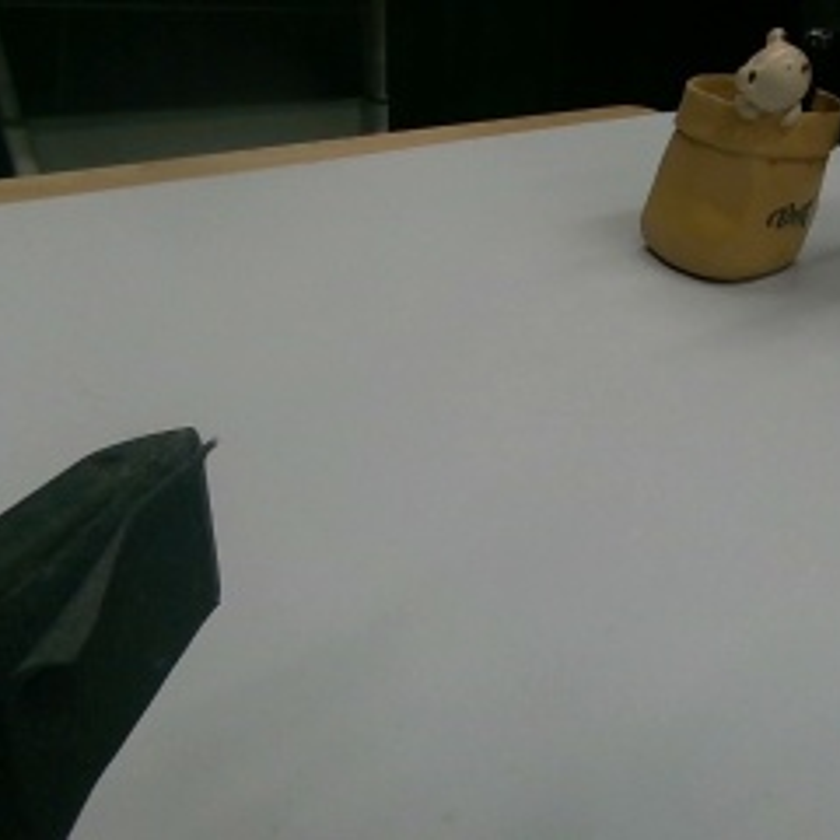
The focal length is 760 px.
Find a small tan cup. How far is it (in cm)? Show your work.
Location: (736, 190)
Edges: (707, 278), (761, 116)
Size in pixels = sqrt((761 - 707)**2 + (278 - 116)**2) = 171 px
Real size ~ 7.3 cm
Depth = focal length * real size / size in pixels = 760 * 7.3 / 171 = 32.4 cm
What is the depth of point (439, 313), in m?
0.313
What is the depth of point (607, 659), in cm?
18.1
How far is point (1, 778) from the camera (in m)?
0.056
